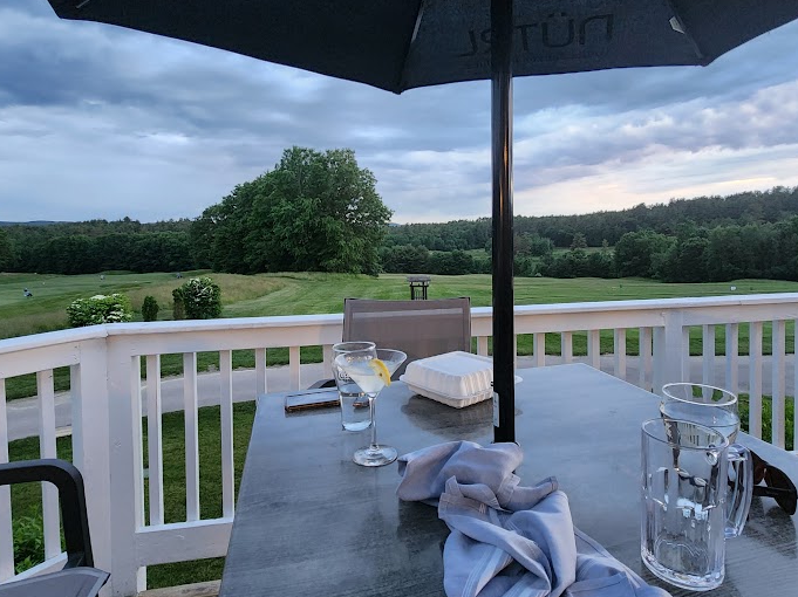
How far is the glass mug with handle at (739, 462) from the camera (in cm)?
79.4
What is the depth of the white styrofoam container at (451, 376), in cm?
145.1
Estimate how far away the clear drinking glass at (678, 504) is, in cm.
70.8
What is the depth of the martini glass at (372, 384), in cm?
110.8
